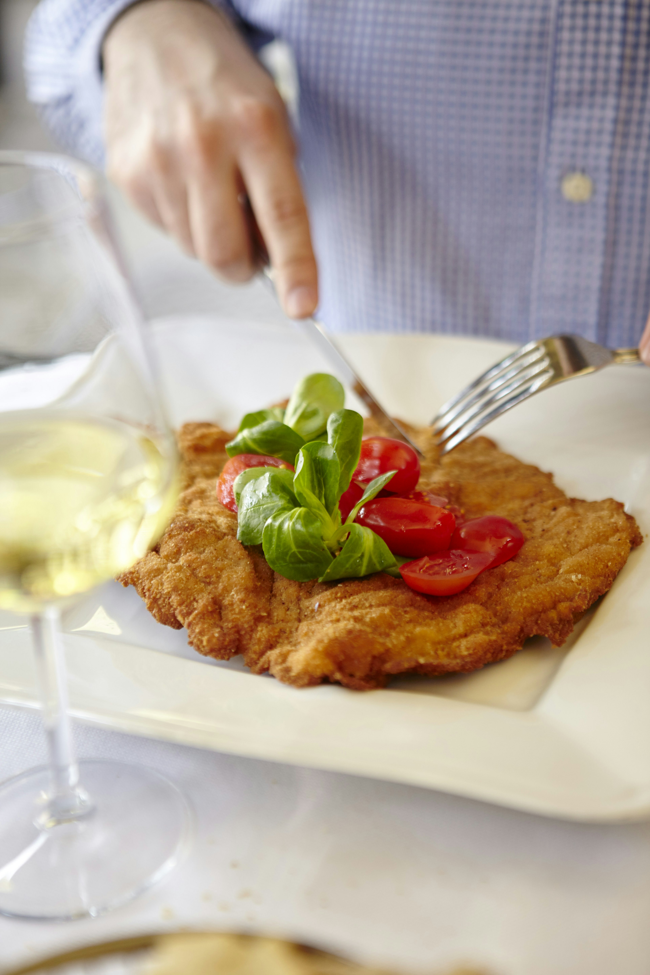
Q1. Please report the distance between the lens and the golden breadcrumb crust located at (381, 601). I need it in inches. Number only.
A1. 20.0

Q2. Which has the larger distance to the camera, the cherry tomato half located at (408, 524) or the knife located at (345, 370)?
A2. knife

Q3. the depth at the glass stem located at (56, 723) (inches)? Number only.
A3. 17.1

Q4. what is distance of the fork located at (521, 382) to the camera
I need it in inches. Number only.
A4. 25.2

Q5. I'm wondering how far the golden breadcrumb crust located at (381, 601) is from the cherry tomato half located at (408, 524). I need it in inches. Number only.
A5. 1.4

